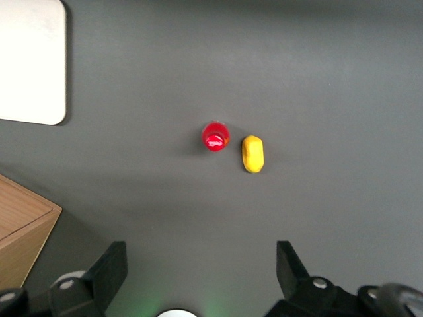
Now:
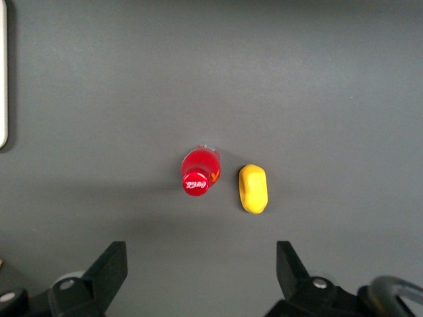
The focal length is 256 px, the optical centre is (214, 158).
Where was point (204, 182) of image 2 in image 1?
[220, 142]
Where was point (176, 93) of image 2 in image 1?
[195, 80]
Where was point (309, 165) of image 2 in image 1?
[296, 137]
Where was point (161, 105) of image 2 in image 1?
[183, 89]
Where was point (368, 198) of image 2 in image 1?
[341, 163]
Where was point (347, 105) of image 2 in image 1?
[327, 91]
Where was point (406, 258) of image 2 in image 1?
[368, 209]
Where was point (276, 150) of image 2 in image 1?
[271, 125]
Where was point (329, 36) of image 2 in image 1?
[314, 36]
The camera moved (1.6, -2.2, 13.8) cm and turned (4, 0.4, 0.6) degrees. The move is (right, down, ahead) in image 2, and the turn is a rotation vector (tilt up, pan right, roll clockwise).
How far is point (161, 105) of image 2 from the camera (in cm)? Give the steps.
In image 1: (183, 89)
Lens distortion: small
Corrected for the turn = (183, 89) rotated by (-4, -0.4, -0.6) degrees = (181, 108)
Shift in x = 181 - 161 = 20 px
Pixels from centre = 181 - 214 = -33 px
Depth = (focal length × move right - pixels from centre × move ahead) / shift = (256 × 1.6 - (-33) × 13.8) / 20 = (409.6 - (-455.4)) / 20 = 865 / 20 = 43.2 cm
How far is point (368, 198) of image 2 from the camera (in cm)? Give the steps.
In image 1: (341, 163)
Lens distortion: small
Corrected for the turn = (341, 163) rotated by (-4, -0.4, -0.6) degrees = (339, 180)
Shift in x = 339 - 368 = -29 px
Pixels from centre = 339 - 214 = 125 px
Depth = (focal length × move right - pixels from centre × move ahead) / shift = (256 × 1.6 - 125 × 13.8) / (-29) = (409.6 - 1725) / (-29) = -1315.4 / (-29) = 45.4 cm
